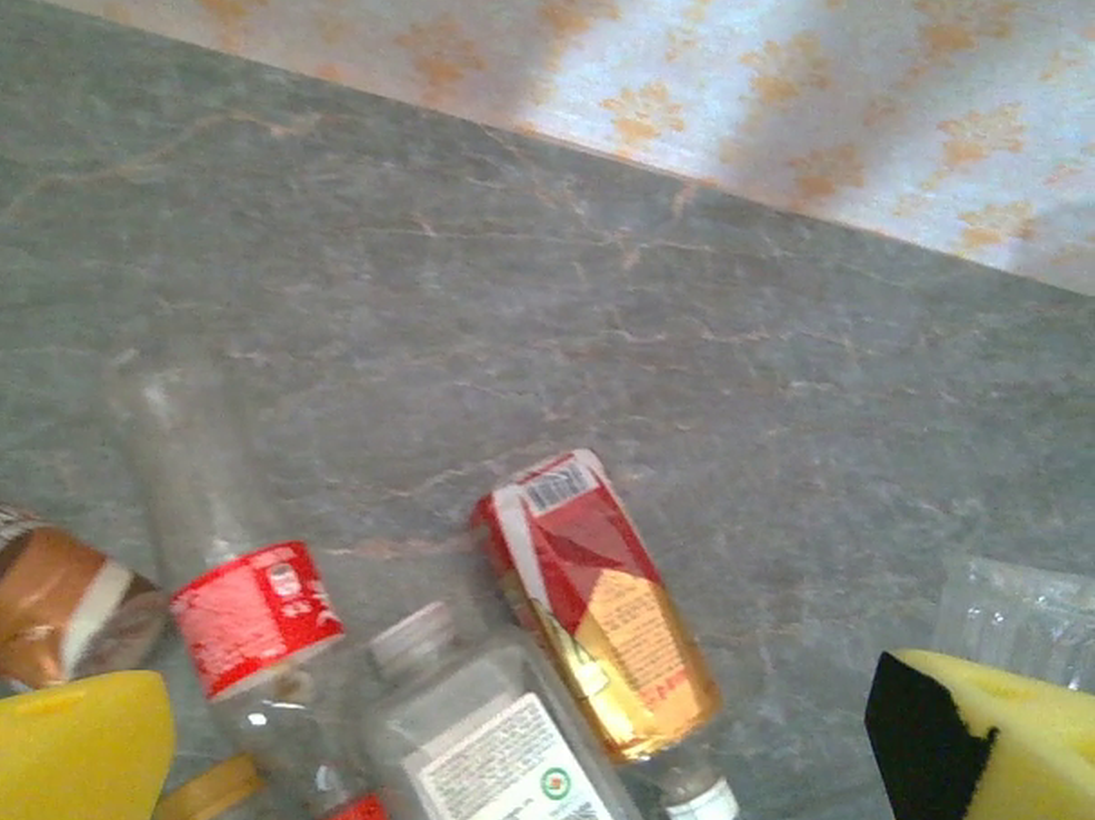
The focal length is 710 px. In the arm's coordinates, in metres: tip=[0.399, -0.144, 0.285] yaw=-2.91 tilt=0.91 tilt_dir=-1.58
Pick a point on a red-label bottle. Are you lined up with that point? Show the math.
Red-label bottle: pixel (246, 615)
Going straight down, the gripper lands at: (368, 725)
Offset right in the image ~ -0.052 m
Offset up in the image ~ 0.040 m
Image right, in the arm's axes = (cos(yaw), sin(yaw)) = (cos(-2.91), sin(-2.91)) = (-0.973, -0.230)
Image up, in the arm's axes = (-sin(yaw), cos(yaw)) = (0.230, -0.973)
Move = offset right * image right + offset up * image up = -0.052 * (-0.973, -0.230) + 0.040 * (0.230, -0.973) = (0.060, -0.027) m
Target = tip + move = (0.399, -0.144) + (0.060, -0.027) = (0.459, -0.171) m
Distance to move = sqrt(0.060**2 + (-0.027)**2) = 0.066 m
Lined up (within 0.02 m)? 0.066 >= 0.02, so no
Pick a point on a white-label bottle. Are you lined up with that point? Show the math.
White-label bottle: pixel (490, 768)
Going straight down, the gripper lands at: (368, 725)
Offset right in the image ~ 0.050 m
Offset up in the image ~ -0.017 m
Image right, in the arm's axes = (cos(yaw), sin(yaw)) = (cos(-2.91), sin(-2.91)) = (-0.973, -0.230)
Image up, in the arm's axes = (-sin(yaw), cos(yaw)) = (0.230, -0.973)
Move = offset right * image right + offset up * image up = 0.050 * (-0.973, -0.230) + (-0.017) * (0.230, -0.973) = (-0.053, 0.005) m
Target = tip + move = (0.399, -0.144) + (-0.053, 0.005) = (0.346, -0.139) m
Distance to move = sqrt((-0.053)**2 + 0.005**2) = 0.053 m
Lined up (within 0.02 m)? 0.053 >= 0.02, so no
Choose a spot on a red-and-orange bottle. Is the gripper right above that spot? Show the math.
Red-and-orange bottle: pixel (598, 605)
Going straight down, the gripper lands at: (368, 725)
Offset right in the image ~ 0.097 m
Offset up in the image ~ 0.049 m
Image right, in the arm's axes = (cos(yaw), sin(yaw)) = (cos(-2.91), sin(-2.91)) = (-0.973, -0.230)
Image up, in the arm's axes = (-sin(yaw), cos(yaw)) = (0.230, -0.973)
Move = offset right * image right + offset up * image up = 0.097 * (-0.973, -0.230) + 0.049 * (0.230, -0.973) = (-0.083, -0.070) m
Target = tip + move = (0.399, -0.144) + (-0.083, -0.070) = (0.316, -0.214) m
Distance to move = sqrt((-0.083)**2 + (-0.070)**2) = 0.109 m
Lined up (within 0.02 m)? 0.109 >= 0.02, so no
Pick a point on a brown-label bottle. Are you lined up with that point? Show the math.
Brown-label bottle: pixel (29, 596)
Going straight down, the gripper lands at: (368, 725)
Offset right in the image ~ -0.133 m
Offset up in the image ~ 0.044 m
Image right, in the arm's axes = (cos(yaw), sin(yaw)) = (cos(-2.91), sin(-2.91)) = (-0.973, -0.230)
Image up, in the arm's axes = (-sin(yaw), cos(yaw)) = (0.230, -0.973)
Move = offset right * image right + offset up * image up = -0.133 * (-0.973, -0.230) + 0.044 * (0.230, -0.973) = (0.140, -0.012) m
Target = tip + move = (0.399, -0.144) + (0.140, -0.012) = (0.539, -0.156) m
Distance to move = sqrt(0.140**2 + (-0.012)**2) = 0.141 m
Lined up (within 0.02 m)? 0.141 >= 0.02, so no
